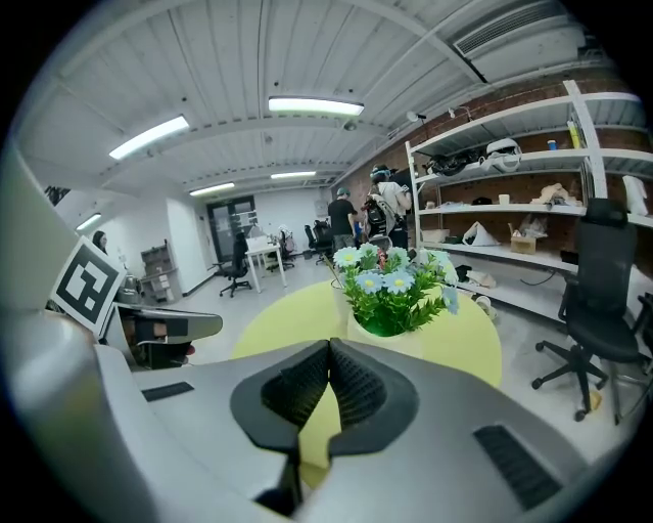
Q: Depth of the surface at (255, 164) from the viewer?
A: about 3.90 m
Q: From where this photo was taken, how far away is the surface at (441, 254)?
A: about 0.16 m
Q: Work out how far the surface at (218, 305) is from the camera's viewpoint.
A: about 2.62 m
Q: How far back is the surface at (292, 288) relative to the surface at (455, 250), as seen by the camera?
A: about 1.03 m
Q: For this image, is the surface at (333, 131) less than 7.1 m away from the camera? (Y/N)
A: Y
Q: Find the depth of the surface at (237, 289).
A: about 3.42 m
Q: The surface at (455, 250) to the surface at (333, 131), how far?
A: about 3.52 m
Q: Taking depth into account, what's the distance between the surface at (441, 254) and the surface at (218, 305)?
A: about 3.44 m
